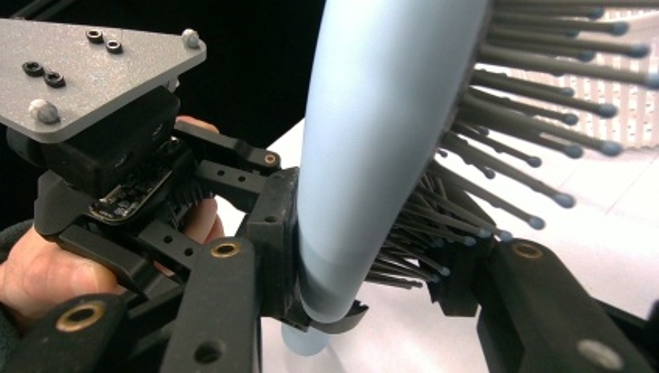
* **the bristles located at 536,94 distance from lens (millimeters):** 59
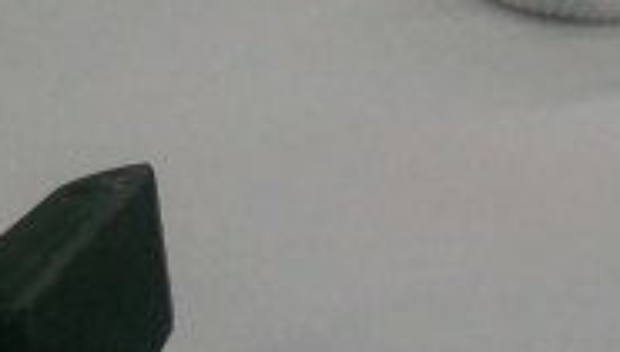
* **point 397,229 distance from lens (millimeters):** 195
